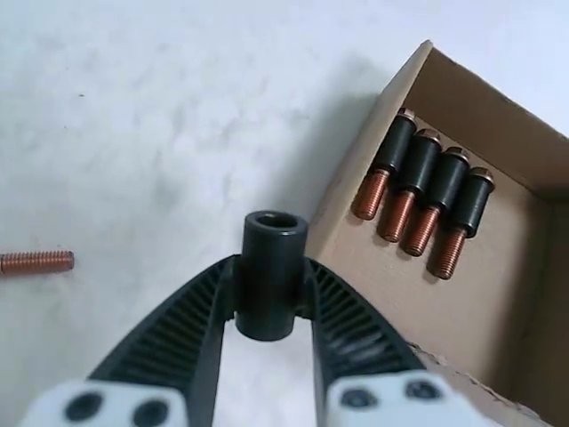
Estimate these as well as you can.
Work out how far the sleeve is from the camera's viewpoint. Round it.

12 cm

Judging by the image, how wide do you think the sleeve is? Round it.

2 cm

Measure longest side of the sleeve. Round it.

4 cm

